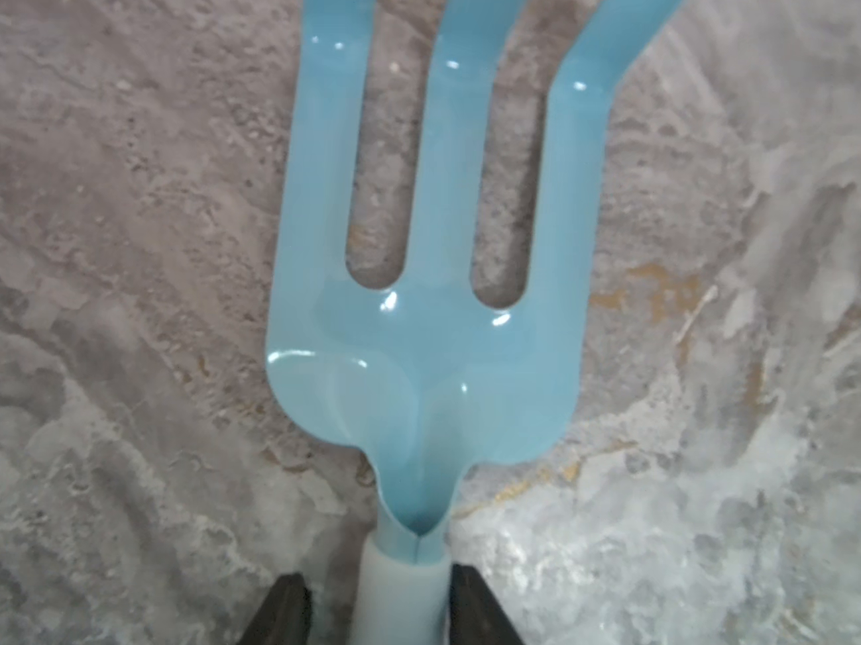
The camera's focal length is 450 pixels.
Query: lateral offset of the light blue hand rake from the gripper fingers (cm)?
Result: Right by 0.7 centimeters.
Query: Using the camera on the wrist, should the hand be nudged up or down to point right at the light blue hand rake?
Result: Up.
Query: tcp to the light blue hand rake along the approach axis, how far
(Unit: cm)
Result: 1.7 centimeters.
